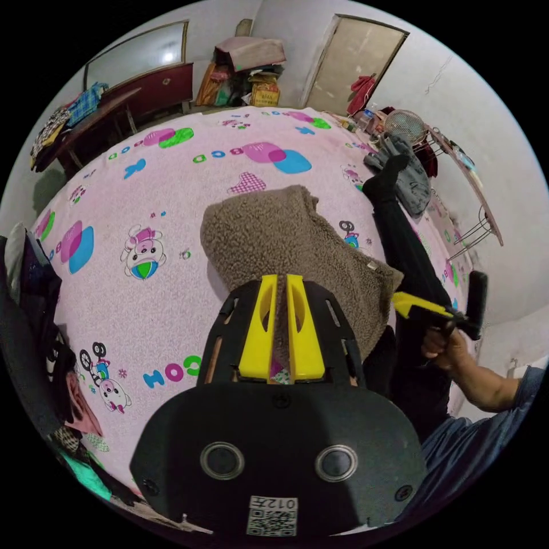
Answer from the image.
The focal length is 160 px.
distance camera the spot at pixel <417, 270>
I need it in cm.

31.1 centimeters

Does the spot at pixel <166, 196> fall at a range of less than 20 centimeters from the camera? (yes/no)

no

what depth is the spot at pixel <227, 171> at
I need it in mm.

355 millimeters

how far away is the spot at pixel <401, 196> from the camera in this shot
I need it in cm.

48.8 centimeters

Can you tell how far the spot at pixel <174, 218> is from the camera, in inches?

11.6 inches

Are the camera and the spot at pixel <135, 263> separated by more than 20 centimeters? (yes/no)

yes

